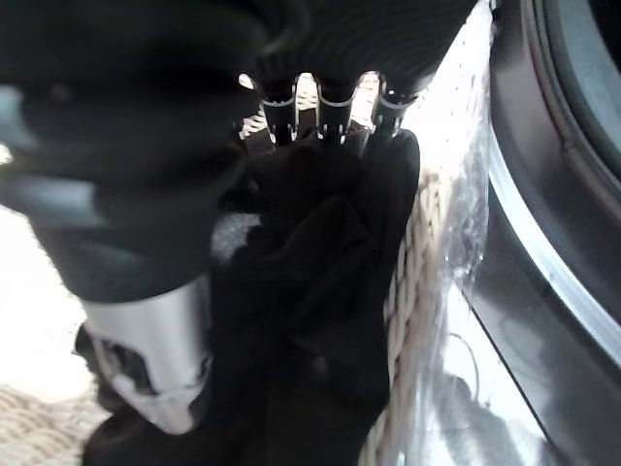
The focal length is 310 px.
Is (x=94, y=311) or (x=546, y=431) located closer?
(x=94, y=311)

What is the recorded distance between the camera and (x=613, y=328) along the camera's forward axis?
132 millimetres

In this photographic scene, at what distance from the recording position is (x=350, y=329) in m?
0.138

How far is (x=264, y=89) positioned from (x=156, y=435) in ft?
0.480

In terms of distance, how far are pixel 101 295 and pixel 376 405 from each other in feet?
0.381

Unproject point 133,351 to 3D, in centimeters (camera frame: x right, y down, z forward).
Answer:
(-4.1, 2.6, 7.7)

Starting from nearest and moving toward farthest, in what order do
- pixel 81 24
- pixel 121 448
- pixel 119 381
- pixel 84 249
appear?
pixel 81 24 < pixel 84 249 < pixel 119 381 < pixel 121 448

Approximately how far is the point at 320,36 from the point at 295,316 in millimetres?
103

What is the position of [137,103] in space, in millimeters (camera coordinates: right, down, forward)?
(-24, -21, 46)

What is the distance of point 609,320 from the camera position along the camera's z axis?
0.134m

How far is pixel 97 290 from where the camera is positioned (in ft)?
0.216

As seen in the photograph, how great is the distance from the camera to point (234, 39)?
5.0 centimetres

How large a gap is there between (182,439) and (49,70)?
131 millimetres

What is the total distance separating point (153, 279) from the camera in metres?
0.066

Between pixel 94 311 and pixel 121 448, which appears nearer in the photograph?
pixel 94 311

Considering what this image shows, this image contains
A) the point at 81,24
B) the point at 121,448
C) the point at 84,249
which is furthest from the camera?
the point at 121,448

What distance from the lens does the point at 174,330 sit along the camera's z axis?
0.250ft

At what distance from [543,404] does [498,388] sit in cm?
2.0

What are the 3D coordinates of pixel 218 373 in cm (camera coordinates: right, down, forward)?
(-3.3, 5.3, 13.0)

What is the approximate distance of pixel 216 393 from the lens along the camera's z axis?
0.129 meters

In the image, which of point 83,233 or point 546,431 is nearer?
point 83,233

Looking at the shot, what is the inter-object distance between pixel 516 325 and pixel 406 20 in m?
0.155

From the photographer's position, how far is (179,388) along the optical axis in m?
0.087
